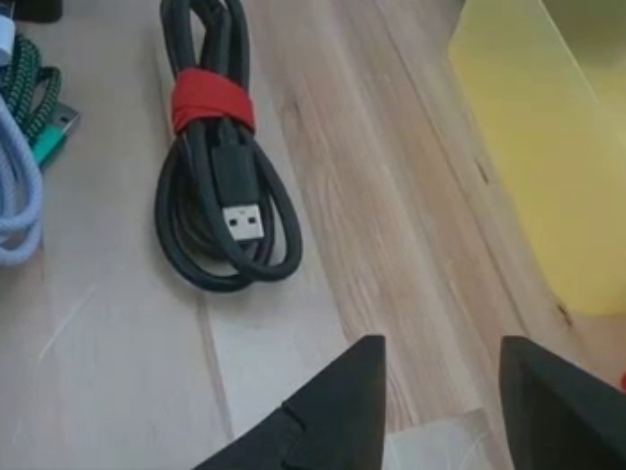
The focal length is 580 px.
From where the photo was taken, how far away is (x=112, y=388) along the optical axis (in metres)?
0.171

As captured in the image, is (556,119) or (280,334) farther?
(556,119)

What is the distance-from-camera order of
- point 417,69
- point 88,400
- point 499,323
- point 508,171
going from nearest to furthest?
point 88,400 → point 499,323 → point 508,171 → point 417,69

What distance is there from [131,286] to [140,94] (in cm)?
8.2

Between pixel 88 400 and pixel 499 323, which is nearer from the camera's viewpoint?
pixel 88 400

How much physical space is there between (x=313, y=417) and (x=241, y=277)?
0.120 meters

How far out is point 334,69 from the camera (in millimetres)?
278

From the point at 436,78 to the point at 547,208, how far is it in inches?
3.90

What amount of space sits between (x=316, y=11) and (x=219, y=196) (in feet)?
0.477

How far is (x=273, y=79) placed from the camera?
0.856ft

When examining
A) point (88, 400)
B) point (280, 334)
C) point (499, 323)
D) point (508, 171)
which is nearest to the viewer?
point (88, 400)

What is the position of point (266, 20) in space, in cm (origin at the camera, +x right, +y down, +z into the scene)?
(-2.1, -10.0, 28.1)

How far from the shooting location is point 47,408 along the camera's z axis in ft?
0.537

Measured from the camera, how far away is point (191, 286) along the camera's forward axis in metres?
0.195

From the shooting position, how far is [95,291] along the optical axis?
0.185 metres

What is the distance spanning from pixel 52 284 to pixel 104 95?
80mm

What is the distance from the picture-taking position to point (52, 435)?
16.0cm

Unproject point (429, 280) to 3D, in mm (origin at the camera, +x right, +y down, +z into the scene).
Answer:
(46, 18, 226)

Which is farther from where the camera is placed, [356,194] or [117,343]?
[356,194]

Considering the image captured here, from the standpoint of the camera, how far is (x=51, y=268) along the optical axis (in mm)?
185

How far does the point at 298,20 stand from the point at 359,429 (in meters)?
0.254

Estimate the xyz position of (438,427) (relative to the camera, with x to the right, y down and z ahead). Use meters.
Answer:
(0.043, 0.065, 0.192)

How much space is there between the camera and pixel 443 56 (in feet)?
1.025
